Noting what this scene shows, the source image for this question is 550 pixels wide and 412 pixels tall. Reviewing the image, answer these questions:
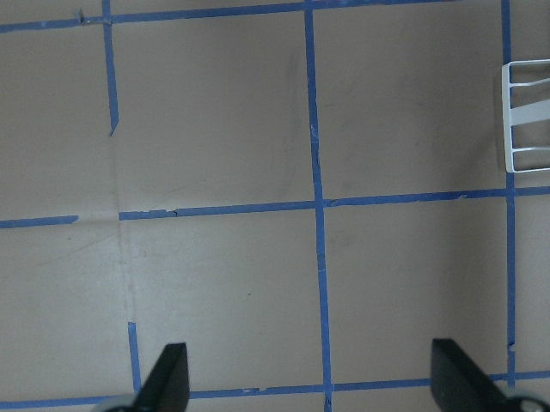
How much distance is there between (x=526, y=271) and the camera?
50.8 centimetres

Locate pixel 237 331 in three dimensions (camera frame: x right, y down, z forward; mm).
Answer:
(-50, 161, 516)

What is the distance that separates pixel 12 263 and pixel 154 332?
20.0cm

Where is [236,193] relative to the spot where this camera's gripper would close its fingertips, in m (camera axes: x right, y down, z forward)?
(-0.061, -0.075, 0.337)

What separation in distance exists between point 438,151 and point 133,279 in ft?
1.363

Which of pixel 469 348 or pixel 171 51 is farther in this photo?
pixel 469 348

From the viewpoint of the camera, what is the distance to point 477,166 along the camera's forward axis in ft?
1.622

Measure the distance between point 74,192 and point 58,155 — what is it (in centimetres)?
4.9

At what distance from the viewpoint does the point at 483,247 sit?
50.5 centimetres

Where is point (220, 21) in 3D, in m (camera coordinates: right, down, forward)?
(-0.066, -0.222, 0.475)

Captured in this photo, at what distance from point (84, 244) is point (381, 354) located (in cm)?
40.6

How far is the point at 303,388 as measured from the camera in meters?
0.525

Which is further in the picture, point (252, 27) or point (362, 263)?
point (362, 263)

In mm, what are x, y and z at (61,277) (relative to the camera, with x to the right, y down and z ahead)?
(-274, 89, 508)

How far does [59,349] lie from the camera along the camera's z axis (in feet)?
1.697

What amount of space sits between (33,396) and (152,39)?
484 mm

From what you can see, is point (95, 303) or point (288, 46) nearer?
point (288, 46)

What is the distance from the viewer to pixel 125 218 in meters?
0.501

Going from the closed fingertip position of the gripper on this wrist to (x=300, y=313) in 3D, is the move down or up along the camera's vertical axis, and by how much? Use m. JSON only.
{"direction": "down", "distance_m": 0.079}

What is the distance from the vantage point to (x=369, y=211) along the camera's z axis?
1.642ft

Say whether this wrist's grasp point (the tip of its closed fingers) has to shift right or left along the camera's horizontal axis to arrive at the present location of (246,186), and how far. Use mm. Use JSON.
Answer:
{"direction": "left", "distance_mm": 50}

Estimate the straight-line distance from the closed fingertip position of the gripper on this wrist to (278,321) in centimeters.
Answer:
36.6

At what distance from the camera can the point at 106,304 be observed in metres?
0.512

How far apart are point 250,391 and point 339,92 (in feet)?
1.316

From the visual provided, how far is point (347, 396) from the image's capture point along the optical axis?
525 millimetres
